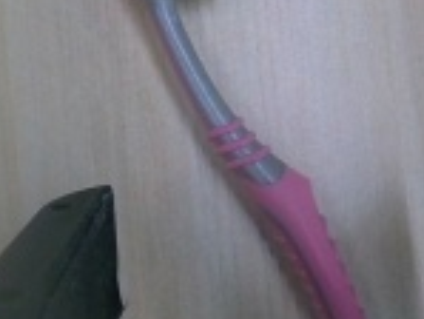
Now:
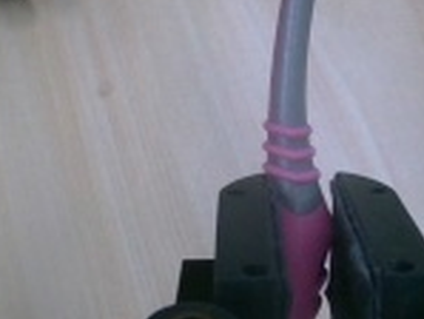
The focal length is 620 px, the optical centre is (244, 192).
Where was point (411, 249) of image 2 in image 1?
on the gripper
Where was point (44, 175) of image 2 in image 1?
out of view
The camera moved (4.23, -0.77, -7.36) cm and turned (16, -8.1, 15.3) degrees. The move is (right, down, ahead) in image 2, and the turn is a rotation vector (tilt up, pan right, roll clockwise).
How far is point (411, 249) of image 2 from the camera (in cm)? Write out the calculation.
In image 1: it moves with the camera, so can't triangulate
Depth by eye: about 8.2 cm
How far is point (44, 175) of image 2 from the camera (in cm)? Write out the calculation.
In image 1: out of view, so can't triangulate
Depth by eye: about 21.3 cm
